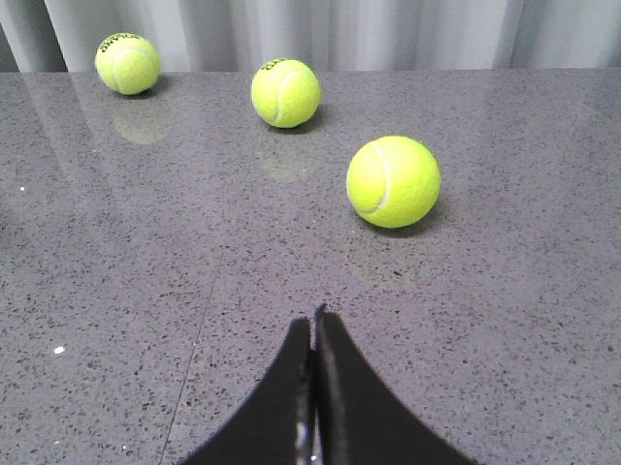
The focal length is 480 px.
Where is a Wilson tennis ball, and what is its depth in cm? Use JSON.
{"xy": [128, 65], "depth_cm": 52.0}
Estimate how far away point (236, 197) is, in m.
0.396
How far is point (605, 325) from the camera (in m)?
0.286
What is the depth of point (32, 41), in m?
0.620
